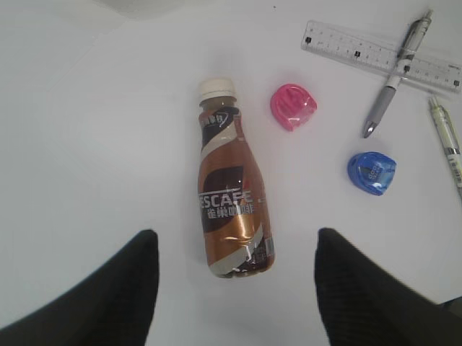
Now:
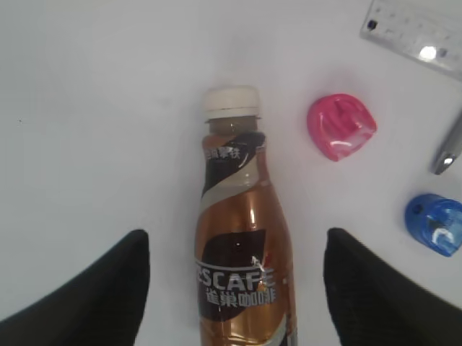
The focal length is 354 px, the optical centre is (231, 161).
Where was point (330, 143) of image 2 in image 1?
[287, 119]
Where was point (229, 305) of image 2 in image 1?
[223, 216]
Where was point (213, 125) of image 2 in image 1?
[205, 104]
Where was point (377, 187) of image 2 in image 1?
[324, 149]
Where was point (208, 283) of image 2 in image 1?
[208, 205]
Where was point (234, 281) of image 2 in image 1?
[225, 199]
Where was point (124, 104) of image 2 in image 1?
[144, 99]
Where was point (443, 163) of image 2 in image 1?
[368, 130]
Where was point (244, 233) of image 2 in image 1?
[229, 168]
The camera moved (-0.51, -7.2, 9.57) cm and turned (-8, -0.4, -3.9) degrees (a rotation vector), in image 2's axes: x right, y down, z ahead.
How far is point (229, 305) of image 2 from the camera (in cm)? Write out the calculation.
In image 1: (223, 216)
Lens distortion: small
Corrected for the turn = (223, 216) rotated by (8, 0.4, 3.9) degrees = (224, 166)
Disparity in y = 166 − 305 = -139 px
Pixels from centre = 166 − 161 = 5 px
Depth = (focal length × move down − pixels from centre × move ahead) / disparity = (354 × (-7.2) − 5 × 9.57) / (-139) = (-2548.8 − 47.85) / (-139) = -2596.65 / (-139) = 18.7 cm
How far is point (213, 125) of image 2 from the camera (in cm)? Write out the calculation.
In image 1: (205, 104)
Lens distortion: small
Corrected for the turn = (205, 104) rotated by (8, 0.4, 3.9) degrees = (212, 50)
Disparity in y = 50 − 125 = -75 px
Pixels from centre = 50 − 161 = -111 px
Depth = (focal length × move down − pixels from centre × move ahead) / disparity = (354 × (-7.2) − (-111) × 9.57) / (-75) = (-2548.8 − (-1062.27)) / (-75) = -1486.53 / (-75) = 19.8 cm
